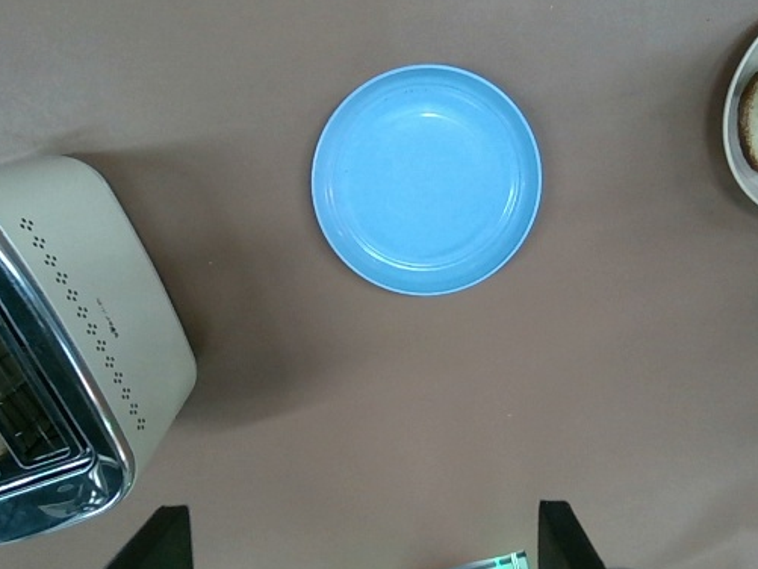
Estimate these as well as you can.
Q: Which of the toaster near x=46, y=315 or the blue plate near x=425, y=158 is nearest the gripper's fingertips?
A: toaster
